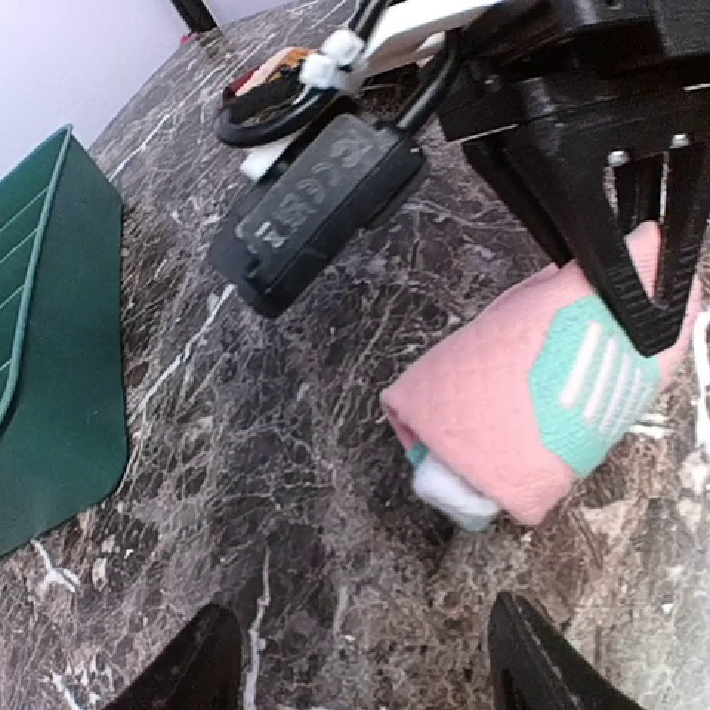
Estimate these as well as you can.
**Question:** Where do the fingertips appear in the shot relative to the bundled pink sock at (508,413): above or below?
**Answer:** Below

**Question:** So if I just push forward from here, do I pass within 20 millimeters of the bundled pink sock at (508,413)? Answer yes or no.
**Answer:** No

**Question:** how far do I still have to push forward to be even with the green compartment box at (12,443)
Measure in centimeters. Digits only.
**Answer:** 7.9

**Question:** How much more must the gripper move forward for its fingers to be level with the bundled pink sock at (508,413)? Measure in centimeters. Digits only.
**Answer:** 4.1

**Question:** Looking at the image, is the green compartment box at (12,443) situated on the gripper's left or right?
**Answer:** left

